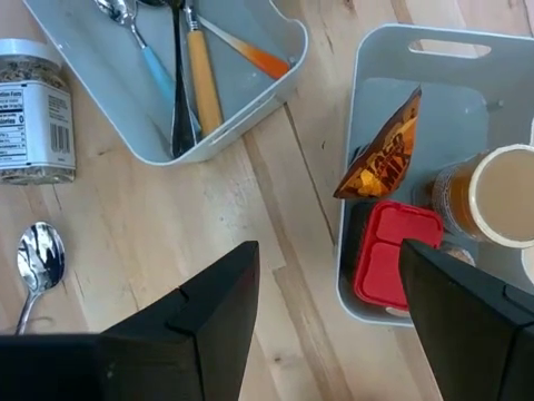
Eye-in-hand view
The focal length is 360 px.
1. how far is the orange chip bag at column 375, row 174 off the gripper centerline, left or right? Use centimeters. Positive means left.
-4.0
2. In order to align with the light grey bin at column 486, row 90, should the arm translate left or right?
right
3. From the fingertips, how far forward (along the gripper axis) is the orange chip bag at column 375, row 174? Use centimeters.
14.5
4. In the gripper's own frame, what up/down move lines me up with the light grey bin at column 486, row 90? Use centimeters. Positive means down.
-3.4
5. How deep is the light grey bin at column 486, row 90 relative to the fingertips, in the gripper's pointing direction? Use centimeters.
21.9
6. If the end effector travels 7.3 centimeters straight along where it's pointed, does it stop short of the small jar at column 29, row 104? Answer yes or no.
yes
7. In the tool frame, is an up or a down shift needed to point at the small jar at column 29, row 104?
up
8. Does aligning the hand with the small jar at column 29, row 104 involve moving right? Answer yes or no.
no
